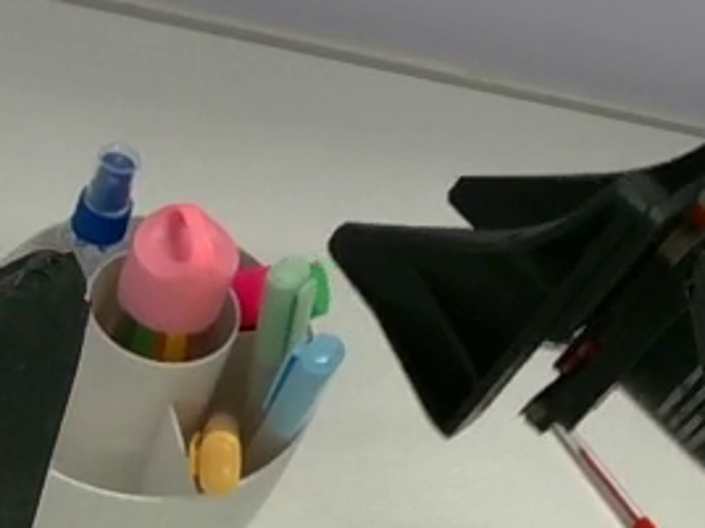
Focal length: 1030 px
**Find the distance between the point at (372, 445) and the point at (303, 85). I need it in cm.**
30.5 centimeters.

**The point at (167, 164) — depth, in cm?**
64.6 centimeters.

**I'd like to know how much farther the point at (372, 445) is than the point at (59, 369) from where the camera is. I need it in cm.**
40.8 centimeters.

